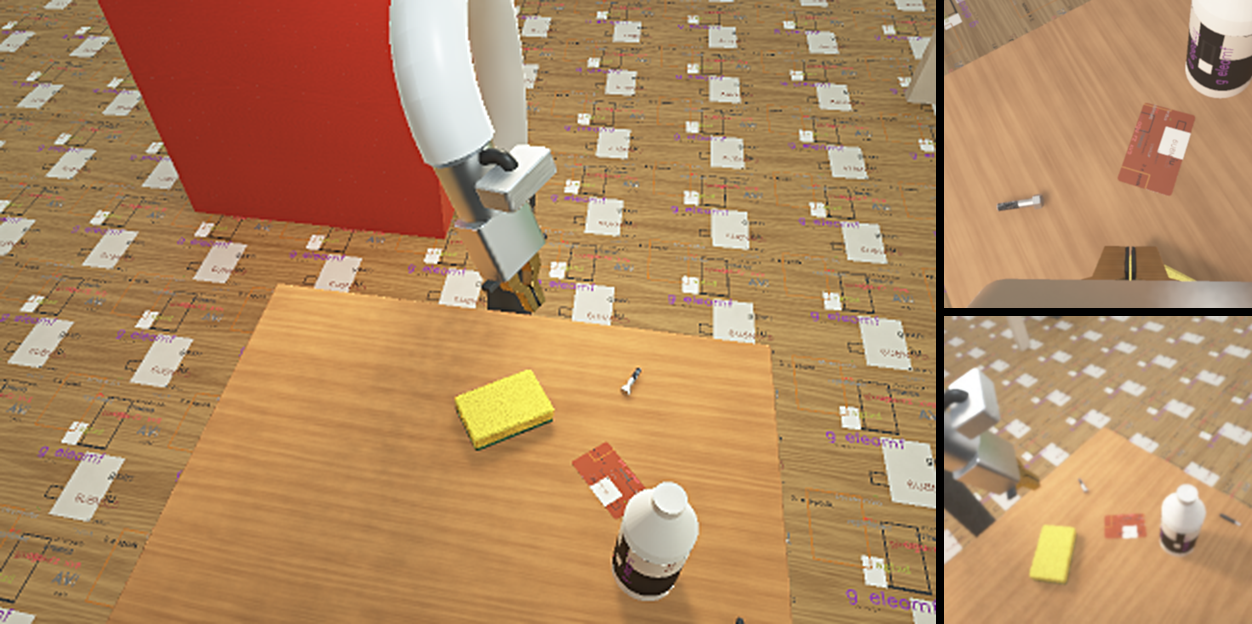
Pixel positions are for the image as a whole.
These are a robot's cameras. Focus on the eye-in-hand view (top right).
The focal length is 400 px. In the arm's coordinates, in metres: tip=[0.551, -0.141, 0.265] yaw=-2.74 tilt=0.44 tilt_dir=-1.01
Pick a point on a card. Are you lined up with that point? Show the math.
Card: pixel (1157, 149)
Spot straight below the gripper: (1148, 280)
Gap right in the image ≈ 0.009 m
Gap up in the image ≈ 0.122 m
Image right, in the arm's axes = (cos(yaw), sin(yaw)) = (cos(-2.74), sin(-2.74)) = (-0.920, -0.391)
Image up, in the arm's axes = (-sin(yaw), cos(yaw)) = (0.391, -0.920)
Move = gap right × image right + gap up × image up = 0.009 × (-0.920, -0.391) + 0.122 × (0.391, -0.920) = (0.039, -0.116) m
Target = tip + move = (0.551, -0.141) + (0.039, -0.116) = (0.590, -0.257) m
Distance to move = √(0.039² + (-0.116)²) = 0.122 m
Lined up (within 0.02 m)? 0.122 ≥ 0.02, so no
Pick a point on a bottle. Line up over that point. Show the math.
Bottle: pixel (1232, 18)
Spot straight below the gripper: (1148, 280)
Gap right in the image ≈ 0.066 m
Gap up in the image ≈ 0.178 m
Image right, in the arm's axes = (cos(yaw), sin(yaw)) = (cos(-2.74), sin(-2.74)) = (-0.920, -0.391)
Image up, in the arm's axes = (-sin(yaw), cos(yaw)) = (0.391, -0.920)
Move = gap right × image right + gap up × image up = 0.066 × (-0.920, -0.391) + 0.178 × (0.391, -0.920) = (0.009, -0.190) m
Target = tip + move = (0.551, -0.141) + (0.009, -0.190) = (0.560, -0.331) m
Distance to move = √(0.009² + (-0.190)²) = 0.190 m
Lined up before the move (within 0.02 m)? 0.190 ≥ 0.02, so no
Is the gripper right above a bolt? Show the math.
Bolt: pixel (1022, 203)
Spot straight below the gripper: (1148, 280)
Gap right in the image ≈ -0.119 m
Gap up in the image ≈ 0.069 m
Image right, in the arm's axes = (cos(yaw), sin(yaw)) = (cos(-2.74), sin(-2.74)) = (-0.920, -0.391)
Image up, in the arm's axes = (-sin(yaw), cos(yaw)) = (0.391, -0.920)
Move = gap right × image right + gap up × image up = -0.119 × (-0.920, -0.391) + 0.069 × (0.391, -0.920) = (0.136, -0.017) m
Target = tip + move = (0.551, -0.141) + (0.136, -0.017) = (0.687, -0.158) m
Distance to move = √(0.136² + (-0.017)²) = 0.137 m
Lined up (within 0.02 m)? 0.137 ≥ 0.02, so no
